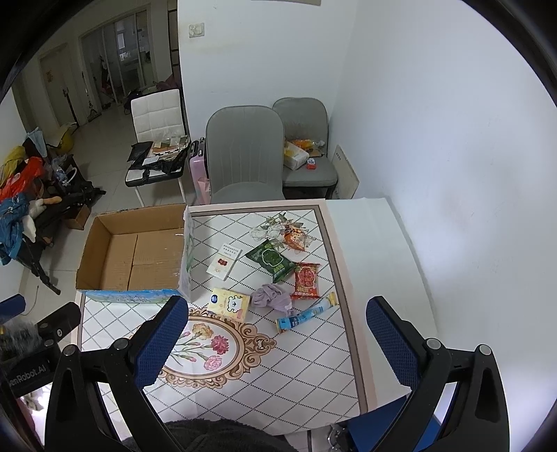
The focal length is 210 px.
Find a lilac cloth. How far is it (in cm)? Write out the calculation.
Position in the image: (273, 295)
Opposite edges: (253, 292), (291, 301)
Size in pixels = sqrt((291 - 253)**2 + (301 - 292)**2) = 39 px
Actual size ~ 9.7 cm
Distance = focal length * actual size / size in pixels = 210 * 9.7 / 39 = 52.2 cm
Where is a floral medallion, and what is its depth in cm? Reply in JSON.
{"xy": [213, 350], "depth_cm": 45.5}
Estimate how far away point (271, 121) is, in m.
0.931
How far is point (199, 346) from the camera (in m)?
0.457
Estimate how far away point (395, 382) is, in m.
0.418
